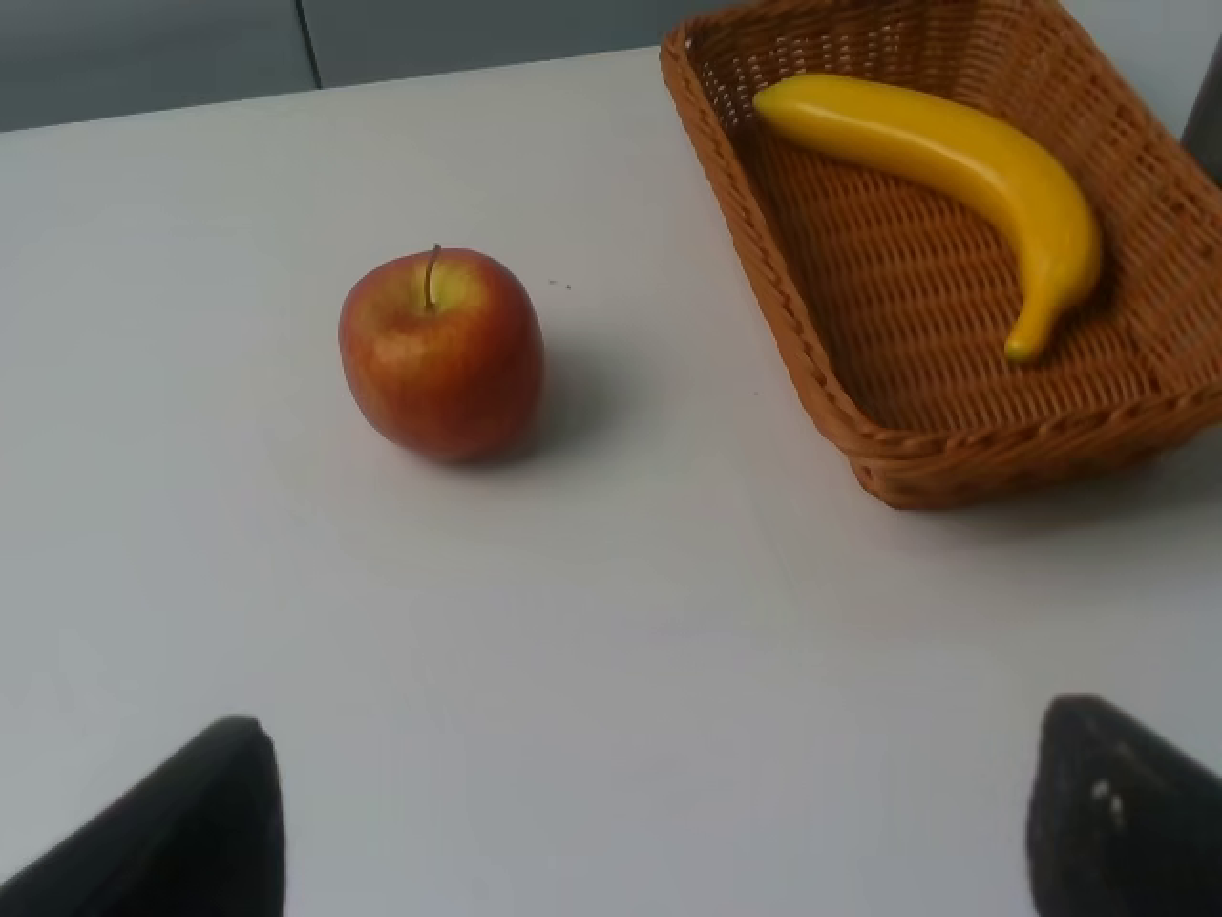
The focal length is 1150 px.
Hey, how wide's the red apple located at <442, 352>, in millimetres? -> 74 mm
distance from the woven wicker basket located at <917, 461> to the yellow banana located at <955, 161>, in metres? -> 0.195 m
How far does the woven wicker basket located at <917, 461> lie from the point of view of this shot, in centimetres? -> 38.0 cm
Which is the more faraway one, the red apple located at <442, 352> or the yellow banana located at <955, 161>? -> The yellow banana
